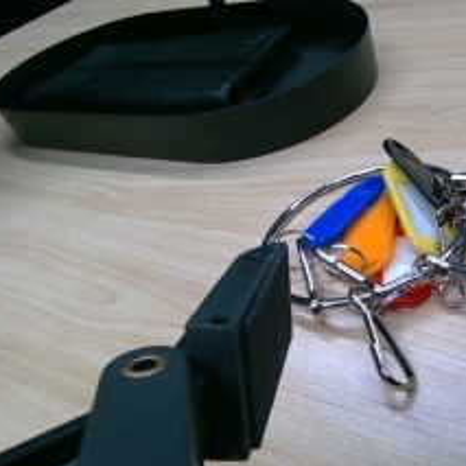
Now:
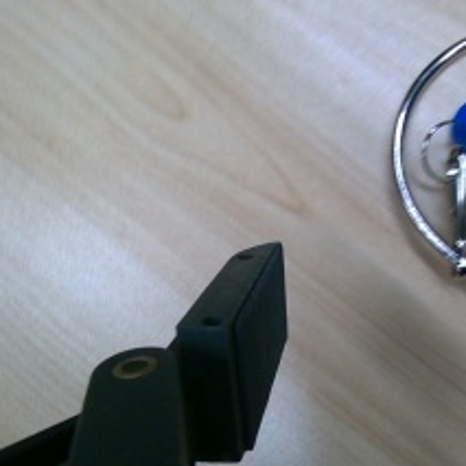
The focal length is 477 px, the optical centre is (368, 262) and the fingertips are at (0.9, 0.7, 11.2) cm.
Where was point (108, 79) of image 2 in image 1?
[65, 298]
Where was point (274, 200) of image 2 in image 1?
[177, 325]
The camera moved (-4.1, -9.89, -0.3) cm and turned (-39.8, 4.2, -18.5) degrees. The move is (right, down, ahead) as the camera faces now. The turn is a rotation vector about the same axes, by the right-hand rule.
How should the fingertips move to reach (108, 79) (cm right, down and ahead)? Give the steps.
Match in image 1: (65, 298)
Lens distortion: small
With the camera's turn undone = (65, 298) rotated by (39.8, -4.2, 18.5) degrees = (-28, -249)
Parallax in y = -249 - 79 = -328 px
Pixels from centre = -249 - 262 = -511 px
Depth = (focal length × move down - pixels from centre × move ahead) / parallax = (477 × (-9.89) - (-511) × (-0.3)) / (-328) = (-4717.53 - 153.3) / (-328) = -4870.83 / (-328) = 14.9 cm
Right of the camera = (x - centre x) × depth / focal length = (108 - 368) × 14.9 / 477 = -8.1 cm
Down from the camera = (y - centre y) × depth / focal length = (79 - 262) × 14.9 / 477 = -5.7 cm
From the fingertips = (right, down, depth) - fingertips = (-8.1, -5.7, 14.9) - (0.9, 0.7, 11.2) = (-9.0, -6.4, 3.7) cm
Would the fingertips close on that exact spot? no
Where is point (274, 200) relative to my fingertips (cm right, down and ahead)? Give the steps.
Match in image 1: (177, 325)
Lens distortion: small
With the camera's turn undone = (177, 325) rotated by (39.8, -4.2, 18.5) degrees = (135, -136)
Parallax in y = -136 - 200 = -336 px
Pixels from centre = -136 - 262 = -398 px
Depth = (focal length × move down - pixels from centre × move ahead) / parallax = (477 × (-9.89) - (-398) × (-0.3)) / (-336) = (-4717.53 - 119.4) / (-336) = -4836.93 / (-336) = 14.4 cm
Right of the camera = (x - centre x) × depth / focal length = (274 - 368) × 14.4 / 477 = -2.8 cm
Down from the camera = (y - centre y) × depth / focal length = (200 - 262) × 14.4 / 477 = -1.9 cm
From the fingertips = (right, down, depth) - fingertips = (-2.8, -1.9, 14.4) - (0.9, 0.7, 11.2) = (-3.7, -2.6, 3.2) cm
Would the fingertips close on that exact spot? no
